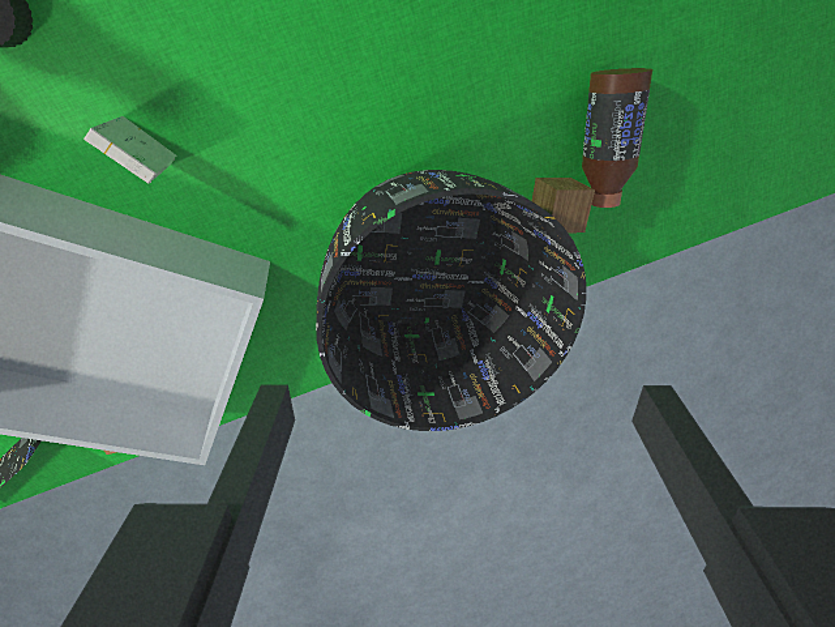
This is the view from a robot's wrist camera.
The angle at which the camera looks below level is 58°.
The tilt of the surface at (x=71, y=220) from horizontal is 90°.
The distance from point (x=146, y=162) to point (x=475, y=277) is 32cm.
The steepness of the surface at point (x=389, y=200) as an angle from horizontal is 88°.
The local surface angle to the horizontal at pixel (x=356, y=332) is 78°.
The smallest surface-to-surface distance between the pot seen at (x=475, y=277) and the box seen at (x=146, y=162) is 14cm.
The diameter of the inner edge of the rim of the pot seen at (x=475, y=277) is 21cm.
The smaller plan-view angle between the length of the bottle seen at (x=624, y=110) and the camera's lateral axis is 85°.
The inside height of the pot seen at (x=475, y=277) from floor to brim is 14cm.
